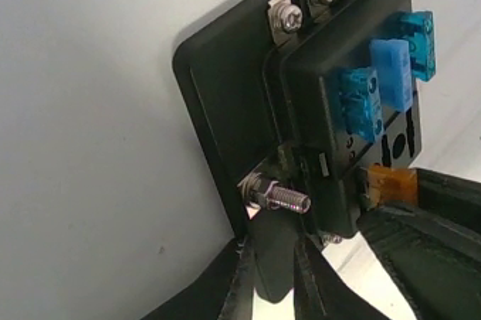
Which way is the small amber fuse located at <390, 184>, left or right of the gripper jaws?
=> Confirmed: right.
Determine the axial distance between the fingertips and the blue fuse located at <390, 54>.
=> I'd say 0.023 metres.
How far must I translate sideways so my jaws align with the blue fuse located at <390, 54>?
=> Roughly 0.034 metres right.
